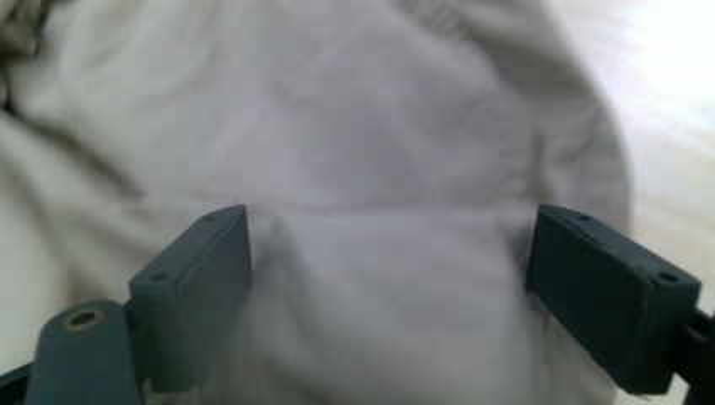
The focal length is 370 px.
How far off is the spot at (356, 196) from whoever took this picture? ~11.4 centimetres
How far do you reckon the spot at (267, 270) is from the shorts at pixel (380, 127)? ~6.0 centimetres
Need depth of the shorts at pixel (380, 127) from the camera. ~12.5 centimetres
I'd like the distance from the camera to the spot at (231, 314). ~8.4 centimetres
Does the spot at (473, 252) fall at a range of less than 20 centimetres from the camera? yes
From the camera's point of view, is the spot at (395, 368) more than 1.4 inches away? yes
